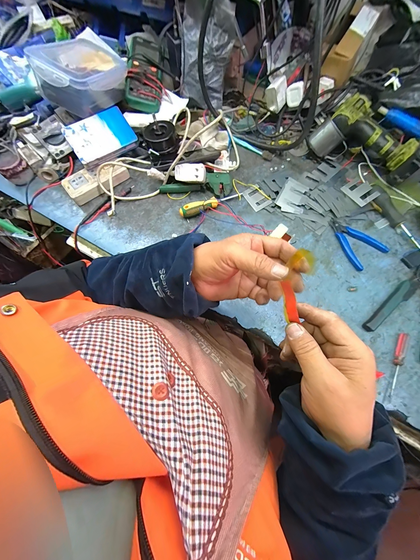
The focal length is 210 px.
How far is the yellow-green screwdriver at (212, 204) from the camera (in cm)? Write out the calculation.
Opposite edges: (179, 213), (237, 194)
True size parallel to the image plane ≈ 14.1 cm
Size in pixels = √((237 − 179)² + (213 − 194)²) = 61 px
Distance from the camera = focal length × true size ÷ size in pixels = 210 × 14.1 ÷ 61 = 48.5 cm
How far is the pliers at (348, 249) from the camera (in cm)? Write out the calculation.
Opposite edges: (330, 221), (363, 267)
True size parallel to the image plane ≈ 11.8 cm
Size in pixels = √((363 − 330)² + (267 − 221)²) = 57 px
Distance from the camera = focal length × true size ÷ size in pixels = 210 × 11.8 ÷ 57 = 43.5 cm
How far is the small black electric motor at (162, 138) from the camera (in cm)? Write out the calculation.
Opposite edges: (143, 138), (178, 138)
True size parallel to the image plane ≈ 8.9 cm
Size in pixels = 178 − 143 = 35 px
Distance from the camera = focal length × true size ÷ size in pixels = 210 × 8.9 ÷ 35 = 53.4 cm
